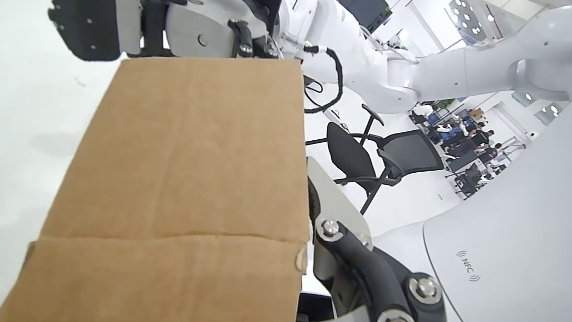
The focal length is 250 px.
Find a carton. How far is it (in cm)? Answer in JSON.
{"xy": [184, 194], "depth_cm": 6.8}
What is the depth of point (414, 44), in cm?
571.7
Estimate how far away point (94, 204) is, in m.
0.065
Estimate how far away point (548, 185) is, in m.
0.279
